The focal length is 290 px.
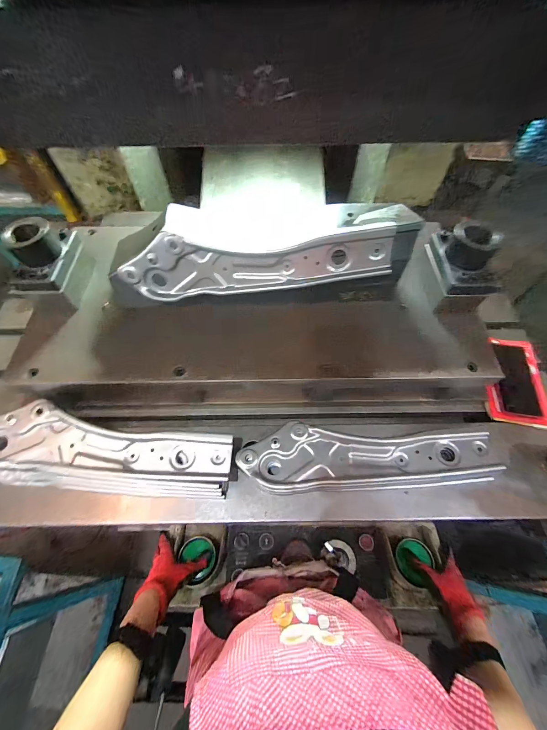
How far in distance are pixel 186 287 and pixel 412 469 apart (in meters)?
0.502

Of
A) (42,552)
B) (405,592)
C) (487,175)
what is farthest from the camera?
(42,552)

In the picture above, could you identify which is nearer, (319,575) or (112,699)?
(112,699)

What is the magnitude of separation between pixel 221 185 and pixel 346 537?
1.191 m

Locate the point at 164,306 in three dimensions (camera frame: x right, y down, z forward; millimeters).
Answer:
(-230, -122, 617)

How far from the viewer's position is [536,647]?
1001 mm

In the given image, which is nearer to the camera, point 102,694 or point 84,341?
point 102,694

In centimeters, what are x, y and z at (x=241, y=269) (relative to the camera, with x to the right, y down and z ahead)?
(-5.4, -16.0, 49.2)

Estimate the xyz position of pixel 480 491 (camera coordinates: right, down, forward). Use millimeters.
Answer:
(370, 225, 524)

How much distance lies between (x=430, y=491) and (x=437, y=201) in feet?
2.729

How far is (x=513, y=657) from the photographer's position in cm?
108.7

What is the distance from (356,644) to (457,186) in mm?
1087

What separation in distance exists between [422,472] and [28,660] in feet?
3.323

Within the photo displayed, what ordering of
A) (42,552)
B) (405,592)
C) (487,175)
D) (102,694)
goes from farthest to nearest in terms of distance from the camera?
1. (42,552)
2. (487,175)
3. (405,592)
4. (102,694)

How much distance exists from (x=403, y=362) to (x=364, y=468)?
0.746 ft

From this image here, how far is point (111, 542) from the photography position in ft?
4.288

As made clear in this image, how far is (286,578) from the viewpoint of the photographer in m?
0.486

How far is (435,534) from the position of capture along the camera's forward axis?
0.600m

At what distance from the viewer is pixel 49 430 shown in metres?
0.500

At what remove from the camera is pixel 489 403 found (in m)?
0.597

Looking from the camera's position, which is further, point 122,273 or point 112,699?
point 122,273

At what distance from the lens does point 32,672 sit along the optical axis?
721 millimetres

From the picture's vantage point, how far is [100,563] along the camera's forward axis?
1274 millimetres
